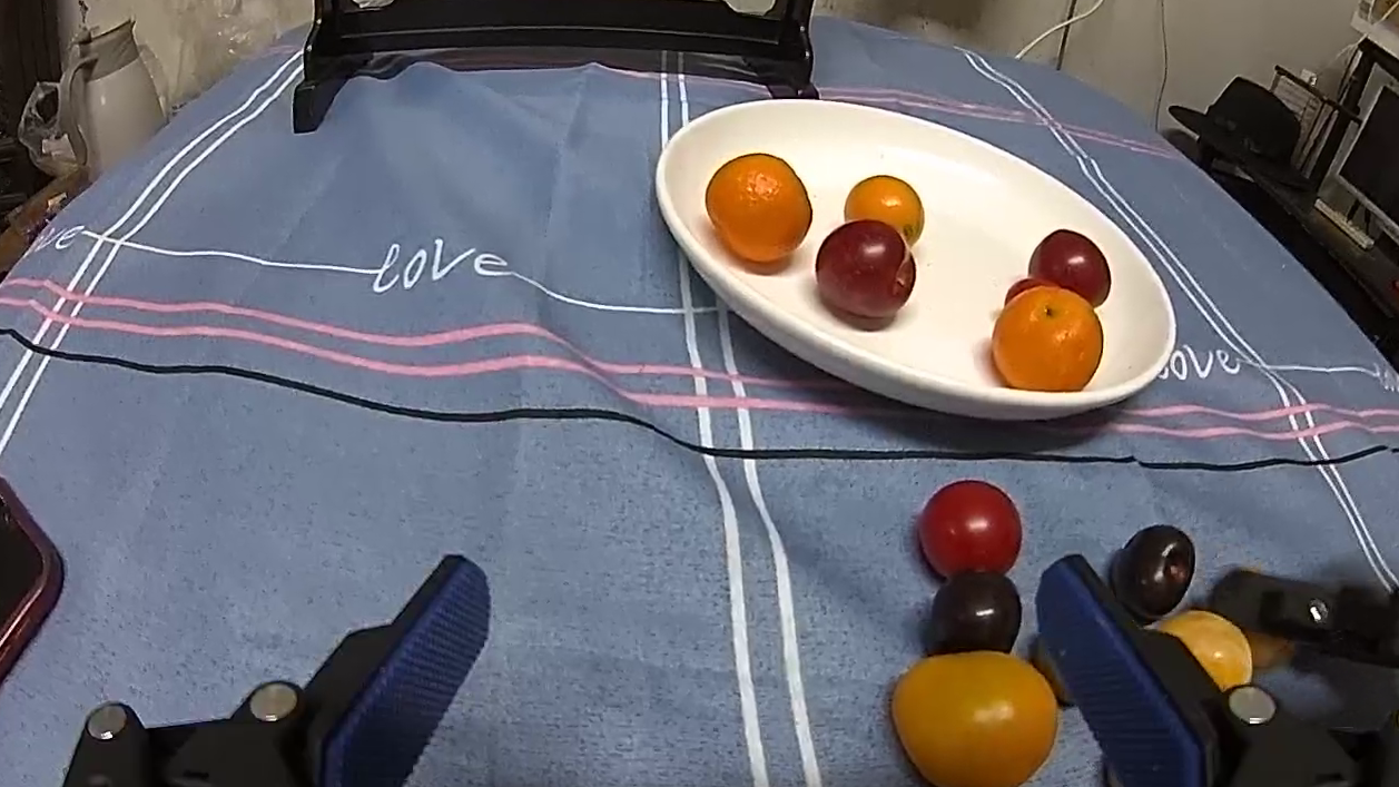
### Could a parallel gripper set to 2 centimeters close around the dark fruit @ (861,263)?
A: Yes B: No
B

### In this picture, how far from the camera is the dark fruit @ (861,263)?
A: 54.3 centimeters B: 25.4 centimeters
B

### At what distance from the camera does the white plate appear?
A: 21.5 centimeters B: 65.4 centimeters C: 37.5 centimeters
C

